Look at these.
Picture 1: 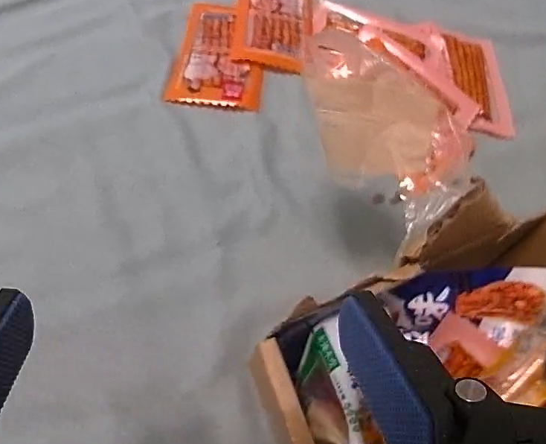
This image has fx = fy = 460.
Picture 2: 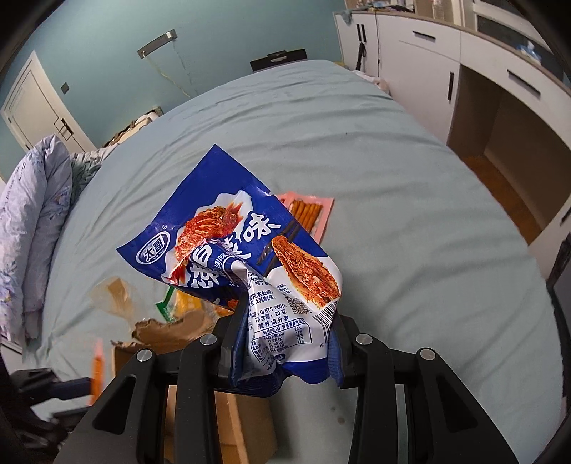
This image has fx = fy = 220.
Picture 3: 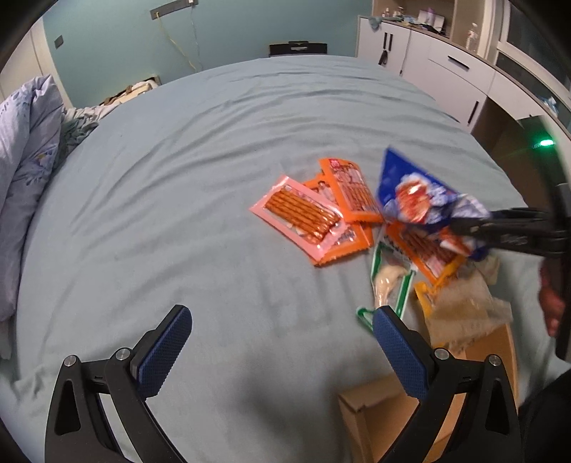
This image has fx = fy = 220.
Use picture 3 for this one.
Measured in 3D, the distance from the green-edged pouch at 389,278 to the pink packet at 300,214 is 11.8 cm.
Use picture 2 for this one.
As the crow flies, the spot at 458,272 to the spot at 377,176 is 17.5 cm.
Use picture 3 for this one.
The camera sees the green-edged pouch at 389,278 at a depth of 20.4 cm.
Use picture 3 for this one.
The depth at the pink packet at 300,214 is 24.0 cm.
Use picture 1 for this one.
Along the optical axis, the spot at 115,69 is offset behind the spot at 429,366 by 20.3 cm.
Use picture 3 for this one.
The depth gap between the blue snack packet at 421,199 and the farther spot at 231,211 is 9.3 cm.
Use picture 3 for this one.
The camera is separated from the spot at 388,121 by 34.8 cm.
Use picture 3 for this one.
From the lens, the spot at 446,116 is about 38.6 cm away.
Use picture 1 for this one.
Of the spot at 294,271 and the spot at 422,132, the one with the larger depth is the spot at 294,271.
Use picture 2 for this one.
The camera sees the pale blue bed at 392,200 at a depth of 27.3 cm.
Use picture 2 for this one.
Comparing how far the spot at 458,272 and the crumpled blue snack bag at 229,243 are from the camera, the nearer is the crumpled blue snack bag at 229,243.
